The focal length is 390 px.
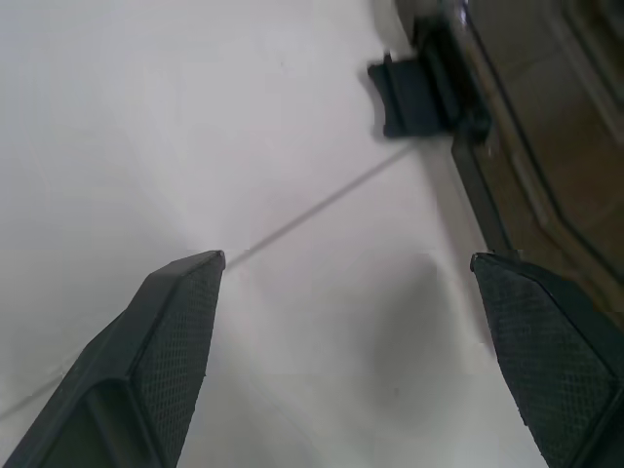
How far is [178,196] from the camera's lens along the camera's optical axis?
0.441 feet

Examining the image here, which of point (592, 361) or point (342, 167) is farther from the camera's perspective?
point (342, 167)

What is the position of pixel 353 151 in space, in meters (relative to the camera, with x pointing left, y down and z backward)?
(-0.015, -0.031, -0.144)

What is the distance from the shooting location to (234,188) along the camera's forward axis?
0.137 metres

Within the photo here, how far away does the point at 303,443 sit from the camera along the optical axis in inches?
4.30

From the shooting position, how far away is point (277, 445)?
0.359ft

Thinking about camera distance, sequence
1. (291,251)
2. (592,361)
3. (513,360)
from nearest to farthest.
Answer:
(592,361)
(513,360)
(291,251)

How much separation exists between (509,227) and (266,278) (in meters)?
0.077

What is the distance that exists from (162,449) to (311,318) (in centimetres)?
6.4

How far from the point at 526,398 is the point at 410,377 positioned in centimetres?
3.9

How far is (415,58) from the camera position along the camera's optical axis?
0.146 metres

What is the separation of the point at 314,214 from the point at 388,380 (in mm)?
59

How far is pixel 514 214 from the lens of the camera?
11.6cm

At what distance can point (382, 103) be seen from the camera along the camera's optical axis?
0.150m

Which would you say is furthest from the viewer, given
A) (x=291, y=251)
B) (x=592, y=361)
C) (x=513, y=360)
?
(x=291, y=251)

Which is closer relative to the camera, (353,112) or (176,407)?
(176,407)

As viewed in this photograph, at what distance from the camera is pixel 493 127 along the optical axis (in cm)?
12.6

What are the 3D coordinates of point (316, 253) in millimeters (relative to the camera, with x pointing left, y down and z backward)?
(-1, 6, -129)

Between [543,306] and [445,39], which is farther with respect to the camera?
[445,39]

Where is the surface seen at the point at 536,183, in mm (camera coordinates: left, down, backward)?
(-68, -15, -117)

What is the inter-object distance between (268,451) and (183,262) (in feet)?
0.197

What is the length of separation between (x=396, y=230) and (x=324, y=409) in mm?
61

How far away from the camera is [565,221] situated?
111mm
